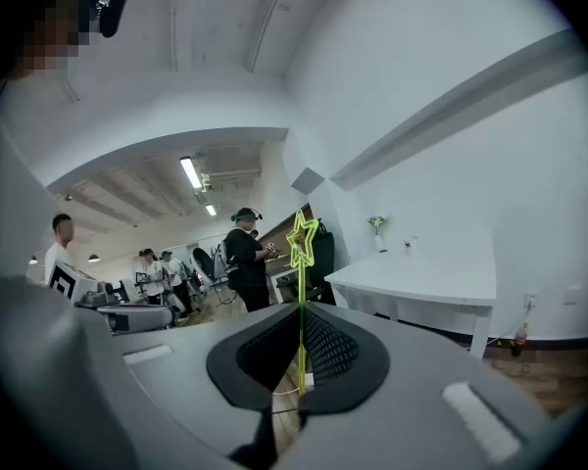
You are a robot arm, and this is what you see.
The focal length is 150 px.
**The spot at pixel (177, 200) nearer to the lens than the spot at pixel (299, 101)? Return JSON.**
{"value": false}

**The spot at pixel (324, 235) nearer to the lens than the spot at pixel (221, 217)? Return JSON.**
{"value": true}

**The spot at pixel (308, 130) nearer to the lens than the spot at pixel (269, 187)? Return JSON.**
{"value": true}

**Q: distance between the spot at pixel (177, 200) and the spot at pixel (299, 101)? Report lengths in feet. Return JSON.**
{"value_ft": 15.0}

